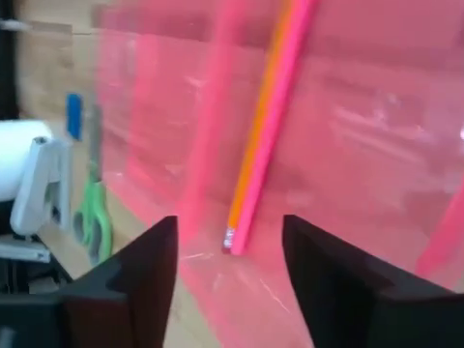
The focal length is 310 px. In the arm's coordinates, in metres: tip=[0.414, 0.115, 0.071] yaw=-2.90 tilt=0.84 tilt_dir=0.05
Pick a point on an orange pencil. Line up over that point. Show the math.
Orange pencil: pixel (253, 145)
Going straight down, the gripper lands at: (326, 191)
Gap right in the image ≈ -0.042 m
Gap up in the image ≈ 0.020 m
Image right, in the arm's axes = (cos(yaw), sin(yaw)) = (cos(-2.90), sin(-2.90)) = (-0.971, -0.239)
Image up, in the arm's axes = (-sin(yaw), cos(yaw)) = (0.239, -0.971)
Move = gap right × image right + gap up × image up = -0.042 × (-0.971, -0.239) + 0.020 × (0.239, -0.971) = (0.046, -0.009) m
Goal = tip + move = (0.414, 0.115) + (0.046, -0.009) = (0.460, 0.106) m
Length of the move = √(0.046² + (-0.009)²) = 0.047 m
Already lined up (within 0.02 m)? 0.047 ≥ 0.02, so no
